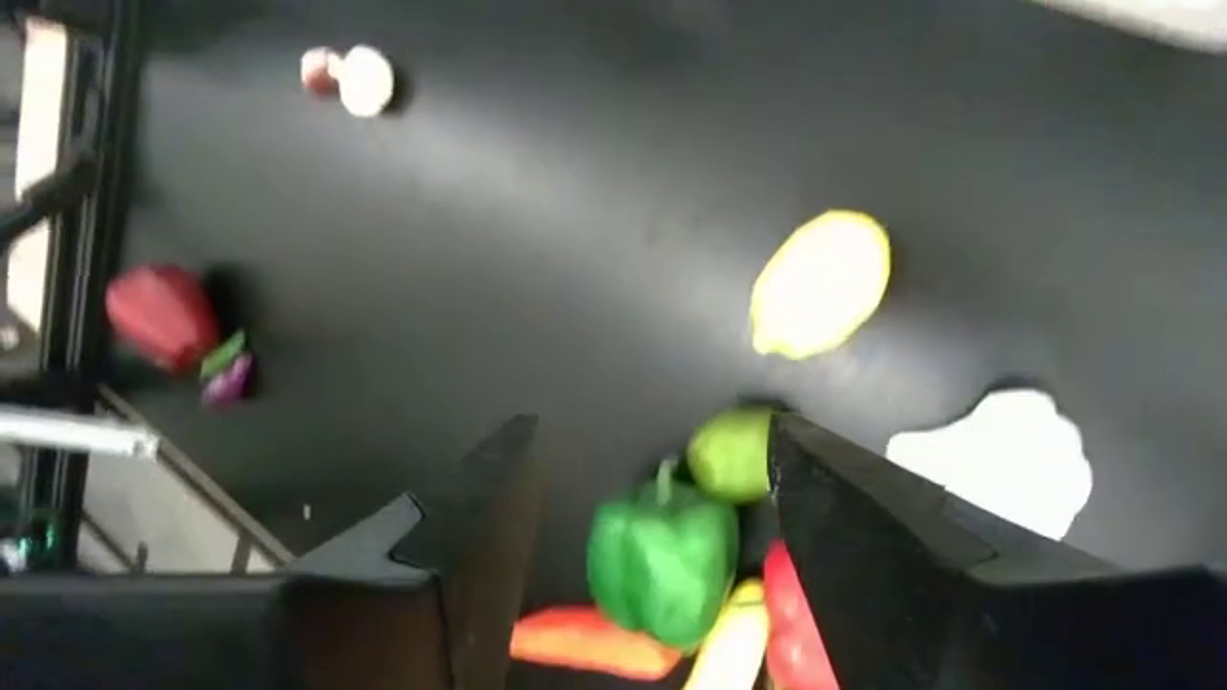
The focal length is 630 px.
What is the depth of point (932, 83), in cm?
27.4
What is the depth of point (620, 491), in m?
0.373
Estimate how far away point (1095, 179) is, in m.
0.253
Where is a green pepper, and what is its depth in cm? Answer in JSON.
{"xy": [662, 556], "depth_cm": 29.4}
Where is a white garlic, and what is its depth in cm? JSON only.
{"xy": [997, 460], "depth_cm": 24.3}
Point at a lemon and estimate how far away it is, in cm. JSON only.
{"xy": [821, 284], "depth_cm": 26.8}
